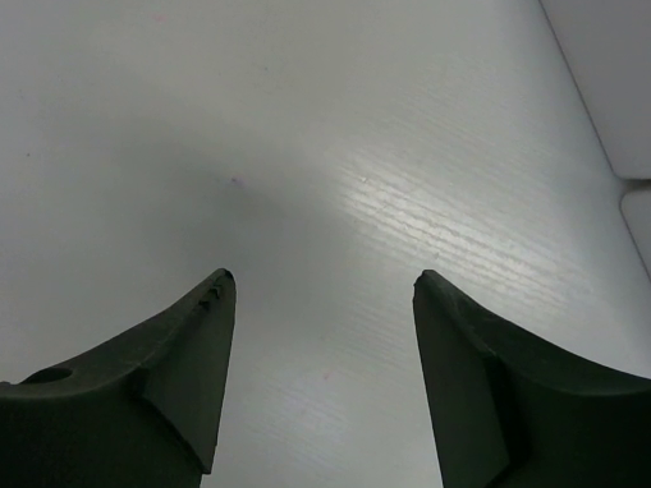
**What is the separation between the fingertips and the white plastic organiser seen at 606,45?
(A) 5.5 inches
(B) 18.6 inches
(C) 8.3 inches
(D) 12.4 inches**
C

